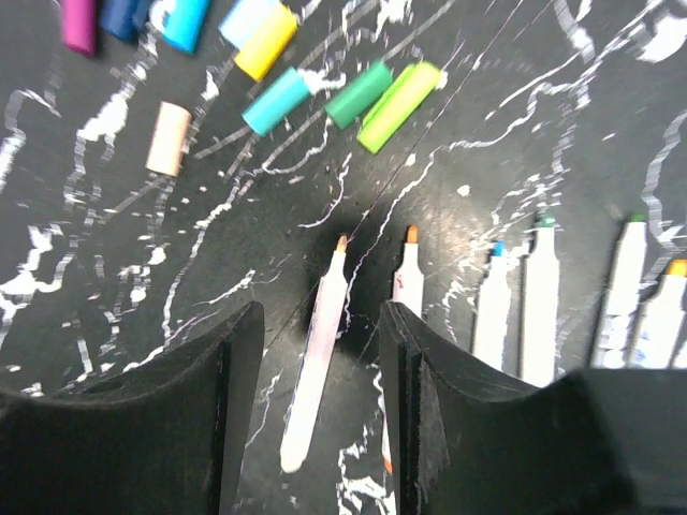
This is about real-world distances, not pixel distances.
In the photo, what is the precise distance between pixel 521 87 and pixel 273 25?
0.108 meters

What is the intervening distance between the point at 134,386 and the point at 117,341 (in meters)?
0.158

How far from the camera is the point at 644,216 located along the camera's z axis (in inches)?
7.01

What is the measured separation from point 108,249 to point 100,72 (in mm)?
83

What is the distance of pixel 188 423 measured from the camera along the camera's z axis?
73 mm

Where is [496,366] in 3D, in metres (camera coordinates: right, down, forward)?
(0.067, 0.046, 0.185)

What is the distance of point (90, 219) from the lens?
20.4 cm

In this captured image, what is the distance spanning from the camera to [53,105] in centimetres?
20.0

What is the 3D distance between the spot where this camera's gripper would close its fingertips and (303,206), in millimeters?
61

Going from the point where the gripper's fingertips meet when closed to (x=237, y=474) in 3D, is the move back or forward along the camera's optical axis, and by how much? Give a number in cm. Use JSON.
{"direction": "back", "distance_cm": 3.8}

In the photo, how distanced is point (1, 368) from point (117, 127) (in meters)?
0.141

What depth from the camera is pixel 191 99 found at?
193mm

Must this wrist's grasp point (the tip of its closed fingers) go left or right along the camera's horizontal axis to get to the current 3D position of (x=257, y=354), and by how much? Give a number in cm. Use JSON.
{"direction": "left", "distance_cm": 2.0}

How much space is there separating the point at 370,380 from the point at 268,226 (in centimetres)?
8.6

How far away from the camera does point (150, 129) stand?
0.196m

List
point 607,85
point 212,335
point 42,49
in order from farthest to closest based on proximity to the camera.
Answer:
point 42,49 > point 607,85 > point 212,335

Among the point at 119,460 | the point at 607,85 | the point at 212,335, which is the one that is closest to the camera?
the point at 119,460

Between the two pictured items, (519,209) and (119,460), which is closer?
(119,460)

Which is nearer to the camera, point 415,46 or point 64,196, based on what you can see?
point 415,46

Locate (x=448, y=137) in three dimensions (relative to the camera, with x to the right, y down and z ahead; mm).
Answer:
(45, -54, 183)

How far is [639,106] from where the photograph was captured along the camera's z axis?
0.569 ft

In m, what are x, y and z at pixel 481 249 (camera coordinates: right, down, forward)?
(0.061, -0.005, 0.187)

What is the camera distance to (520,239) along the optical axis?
0.184 m

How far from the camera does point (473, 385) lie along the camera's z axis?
0.239 feet

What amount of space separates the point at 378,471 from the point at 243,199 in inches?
5.71

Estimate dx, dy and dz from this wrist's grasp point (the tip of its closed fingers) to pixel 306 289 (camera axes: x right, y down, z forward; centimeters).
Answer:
(-0.9, -0.4, 4.8)

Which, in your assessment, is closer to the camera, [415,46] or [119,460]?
[119,460]
